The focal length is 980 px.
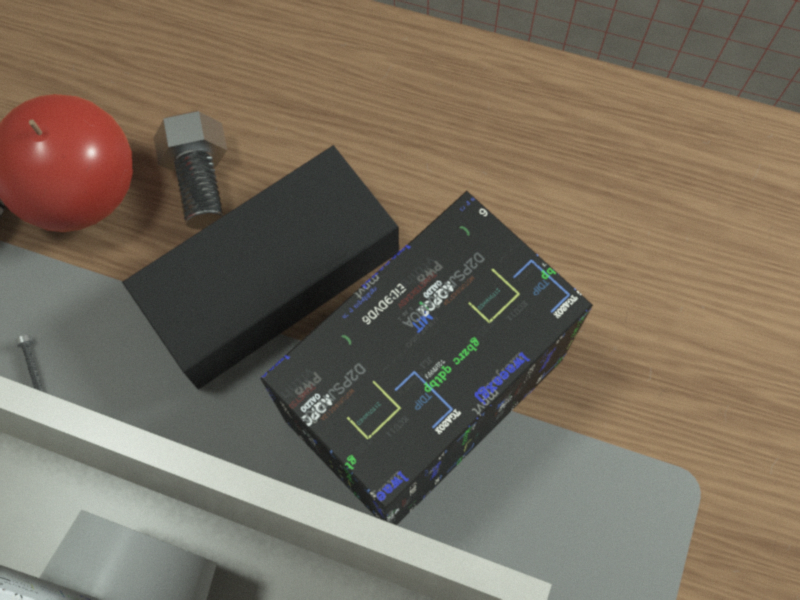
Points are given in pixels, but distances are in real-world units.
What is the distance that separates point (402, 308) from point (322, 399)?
49mm

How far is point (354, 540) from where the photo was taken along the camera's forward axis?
0.287 metres

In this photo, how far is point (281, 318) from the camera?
468 mm

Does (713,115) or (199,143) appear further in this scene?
(713,115)

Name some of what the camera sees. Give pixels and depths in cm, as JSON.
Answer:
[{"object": "box", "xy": [264, 266], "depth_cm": 46.0}]

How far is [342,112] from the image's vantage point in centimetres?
52.7

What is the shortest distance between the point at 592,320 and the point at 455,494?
11.1cm

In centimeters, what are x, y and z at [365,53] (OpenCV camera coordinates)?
(-1.9, -13.6, 53.9)

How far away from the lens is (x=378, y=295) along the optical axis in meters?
0.400

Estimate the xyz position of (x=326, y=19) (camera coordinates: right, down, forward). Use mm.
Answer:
(-41, -157, 547)

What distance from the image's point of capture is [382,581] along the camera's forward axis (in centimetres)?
44.4

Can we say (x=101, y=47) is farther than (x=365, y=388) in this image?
Yes

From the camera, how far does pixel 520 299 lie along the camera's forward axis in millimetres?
399

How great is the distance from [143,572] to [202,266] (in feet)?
0.484

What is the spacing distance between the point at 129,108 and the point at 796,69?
51.7cm

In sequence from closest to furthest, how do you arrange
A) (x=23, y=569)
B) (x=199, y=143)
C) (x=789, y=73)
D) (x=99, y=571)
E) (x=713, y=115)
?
(x=99, y=571)
(x=23, y=569)
(x=199, y=143)
(x=713, y=115)
(x=789, y=73)

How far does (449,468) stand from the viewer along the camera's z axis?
44.5 cm

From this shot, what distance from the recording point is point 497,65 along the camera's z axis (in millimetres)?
536
